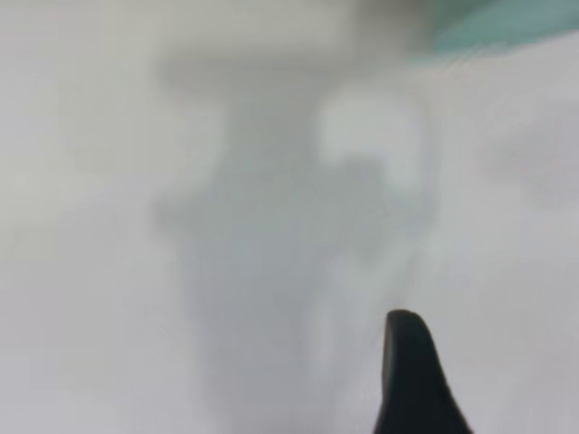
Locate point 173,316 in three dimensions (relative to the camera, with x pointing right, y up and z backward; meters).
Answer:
(-0.072, -0.054, -0.327)

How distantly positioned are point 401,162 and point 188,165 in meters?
0.119

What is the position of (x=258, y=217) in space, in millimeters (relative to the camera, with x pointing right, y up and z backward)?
(-21, 4, -315)

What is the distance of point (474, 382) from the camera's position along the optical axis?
1.114ft

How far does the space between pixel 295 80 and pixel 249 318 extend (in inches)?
5.49

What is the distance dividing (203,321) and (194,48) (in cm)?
15.5

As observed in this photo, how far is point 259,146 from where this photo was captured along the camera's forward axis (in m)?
0.307

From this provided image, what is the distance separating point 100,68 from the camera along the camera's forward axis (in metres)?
0.297

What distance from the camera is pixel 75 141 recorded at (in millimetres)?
304

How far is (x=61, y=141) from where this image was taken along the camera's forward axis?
30.4cm

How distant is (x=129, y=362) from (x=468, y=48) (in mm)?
263

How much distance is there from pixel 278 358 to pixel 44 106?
19.3 cm

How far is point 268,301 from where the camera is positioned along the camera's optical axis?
32.6 cm

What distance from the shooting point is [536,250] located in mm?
323

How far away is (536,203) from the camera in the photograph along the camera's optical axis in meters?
0.317

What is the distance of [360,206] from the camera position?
0.315m

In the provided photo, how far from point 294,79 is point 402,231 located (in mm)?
105

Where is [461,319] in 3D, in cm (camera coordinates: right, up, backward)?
(9.8, -5.7, -33.1)
